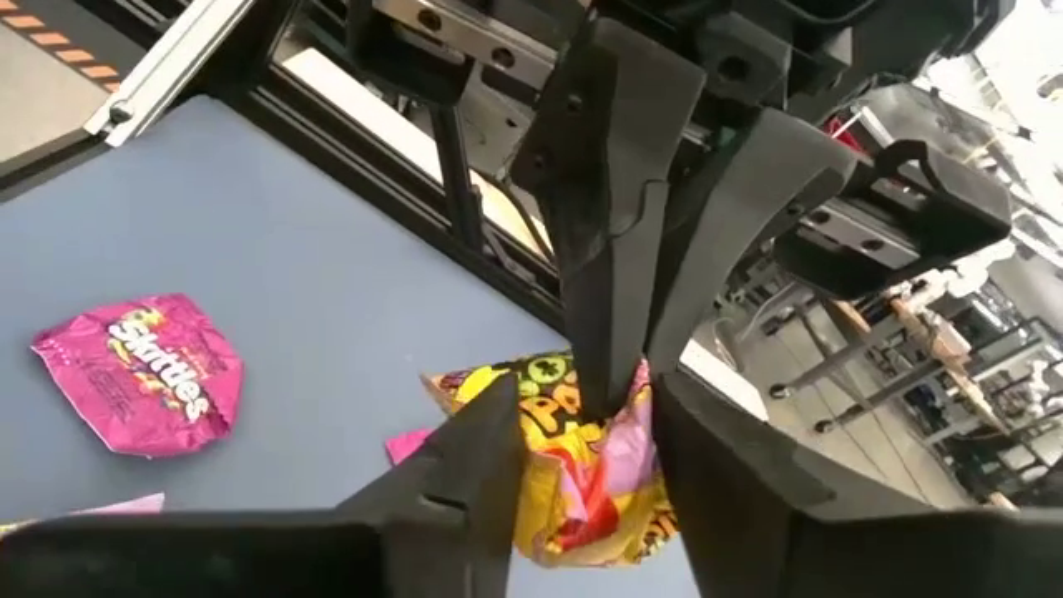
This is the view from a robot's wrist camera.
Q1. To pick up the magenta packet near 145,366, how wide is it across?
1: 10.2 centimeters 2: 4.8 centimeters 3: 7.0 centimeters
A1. 3

